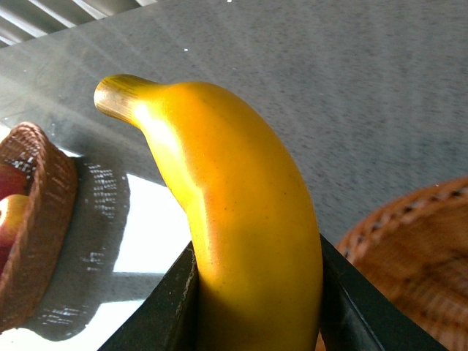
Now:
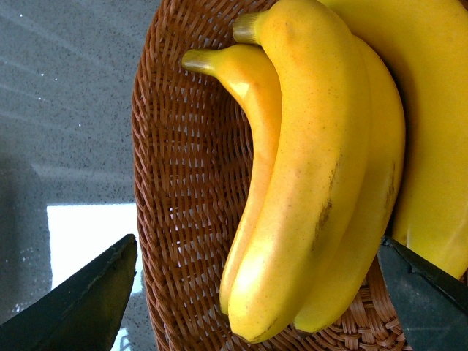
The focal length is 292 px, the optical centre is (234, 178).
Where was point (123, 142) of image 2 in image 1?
hidden
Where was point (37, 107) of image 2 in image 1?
hidden
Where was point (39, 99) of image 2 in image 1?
hidden
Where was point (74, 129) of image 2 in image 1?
hidden
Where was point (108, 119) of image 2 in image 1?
hidden
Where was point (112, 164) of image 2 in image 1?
hidden
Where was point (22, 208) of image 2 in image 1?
[105, 239]
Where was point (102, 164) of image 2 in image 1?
hidden
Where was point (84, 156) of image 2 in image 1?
hidden
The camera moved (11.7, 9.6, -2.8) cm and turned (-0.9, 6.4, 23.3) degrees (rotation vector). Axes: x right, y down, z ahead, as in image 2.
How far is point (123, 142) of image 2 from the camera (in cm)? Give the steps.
Match in image 1: hidden, so can't triangulate
Estimated depth ≈ 29.9 cm
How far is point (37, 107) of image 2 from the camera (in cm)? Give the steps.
Match in image 1: hidden, so can't triangulate
Estimated depth ≈ 37.3 cm
